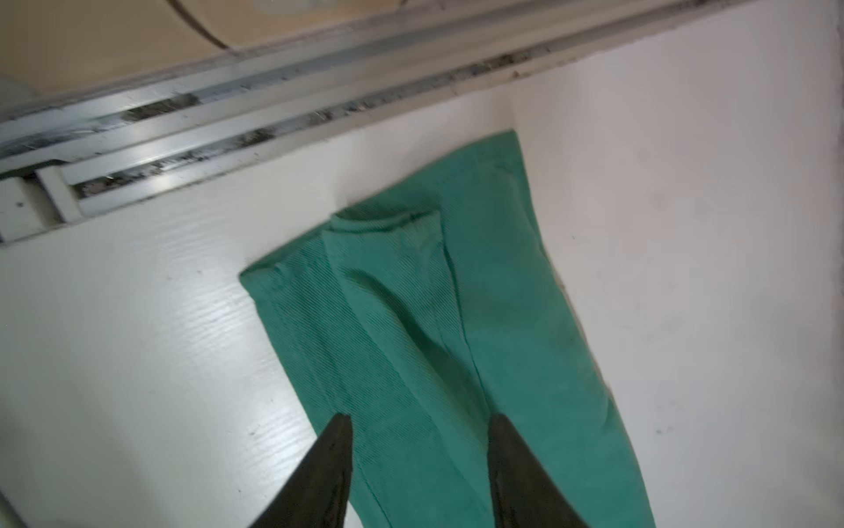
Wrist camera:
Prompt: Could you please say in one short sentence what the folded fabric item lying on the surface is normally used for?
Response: It looks like a cloth or towel, which is normally used for wiping or drying things.

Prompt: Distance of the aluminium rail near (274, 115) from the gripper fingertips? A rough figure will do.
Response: 190 millimeters

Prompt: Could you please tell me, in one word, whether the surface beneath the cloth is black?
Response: White

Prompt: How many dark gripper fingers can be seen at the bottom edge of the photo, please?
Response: Two dark gripper fingers can be seen at the bottom edge.

